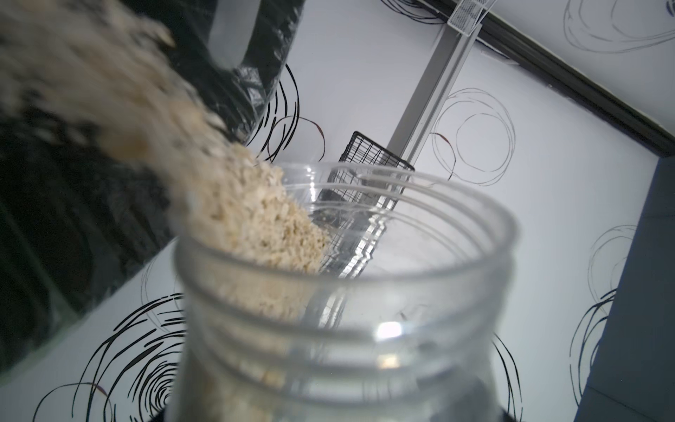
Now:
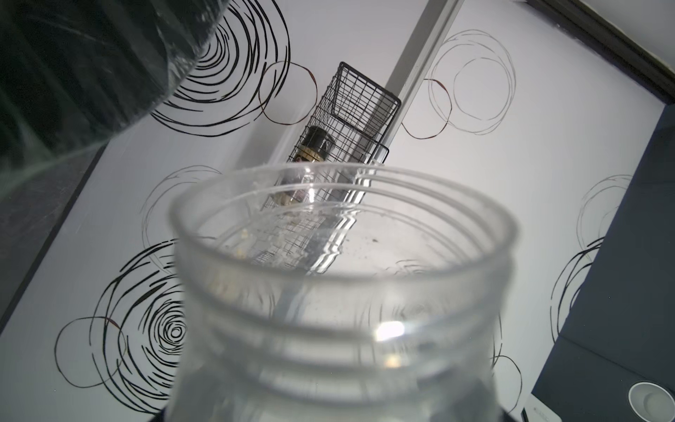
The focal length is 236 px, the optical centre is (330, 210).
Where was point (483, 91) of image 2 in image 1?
[485, 144]
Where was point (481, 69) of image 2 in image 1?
[482, 123]
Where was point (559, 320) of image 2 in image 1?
[580, 380]
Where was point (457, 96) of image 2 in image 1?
[460, 149]
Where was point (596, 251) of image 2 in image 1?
[610, 304]
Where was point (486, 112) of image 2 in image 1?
[488, 164]
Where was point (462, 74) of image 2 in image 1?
[464, 128]
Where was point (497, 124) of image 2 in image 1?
[500, 175]
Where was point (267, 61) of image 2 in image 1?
[277, 116]
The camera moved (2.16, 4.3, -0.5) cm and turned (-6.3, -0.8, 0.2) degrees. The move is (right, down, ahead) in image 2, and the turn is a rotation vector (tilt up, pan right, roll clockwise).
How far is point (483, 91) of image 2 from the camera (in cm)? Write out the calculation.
In image 1: (485, 144)
Lens distortion: small, but non-square pixels can throw off triangulation
Estimated depth: about 50.4 cm
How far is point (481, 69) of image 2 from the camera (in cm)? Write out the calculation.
In image 1: (482, 123)
Lens distortion: small, but non-square pixels can throw off triangulation
Estimated depth: about 50.3 cm
